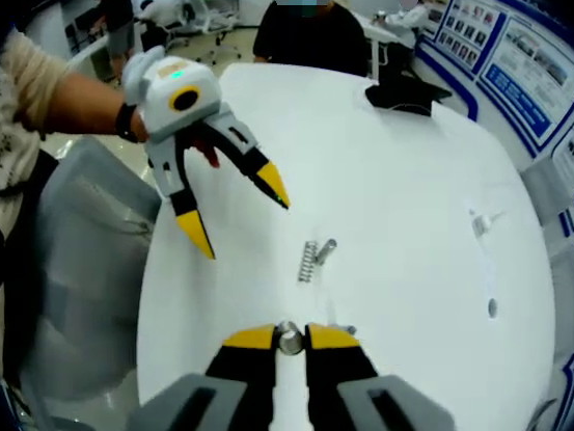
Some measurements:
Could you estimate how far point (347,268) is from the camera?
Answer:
approximately 27.3 centimetres
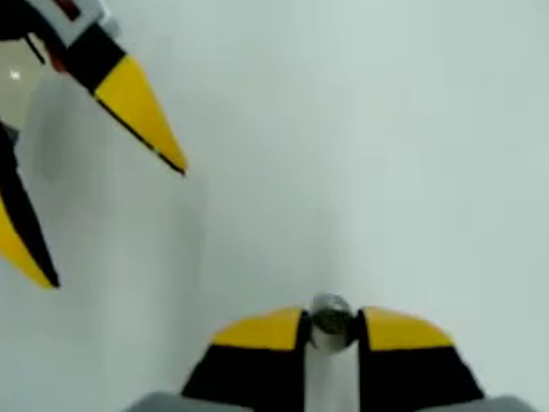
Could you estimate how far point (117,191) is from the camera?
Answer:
approximately 22.0 centimetres
